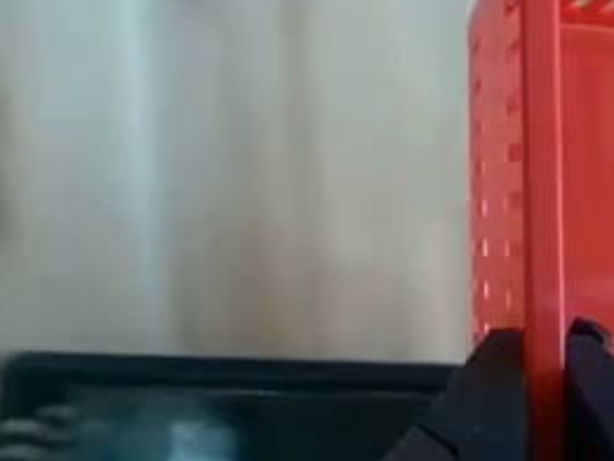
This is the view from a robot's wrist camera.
Prompt: I want to know how far the black basket at pixel (x=165, y=445) is from the camera. Answer in cm. Roughly is fine.
Response: 27 cm

Prompt: Is the camera closer to the surface at (x=610, y=48) than to the surface at (x=434, y=415)?
Response: No

Prompt: What is the distance between the black basket at pixel (x=165, y=445) and the surface at (x=248, y=118), measured point to point? Answer in cm. Roughly is fine.
Response: 11 cm

Prompt: I'd like to know which is nearer the camera: the surface at (x=248, y=118) or the surface at (x=521, y=123).
Response: The surface at (x=521, y=123)

